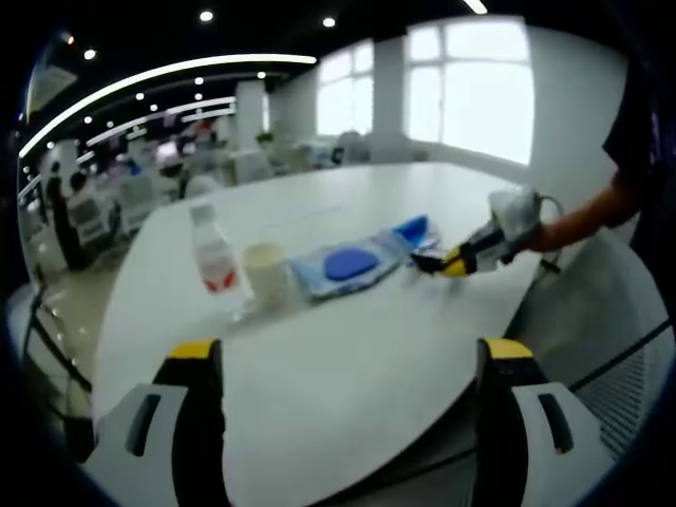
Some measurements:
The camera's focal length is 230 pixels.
(1) Whats the length of the white paper cup
Solution: 3.8 inches
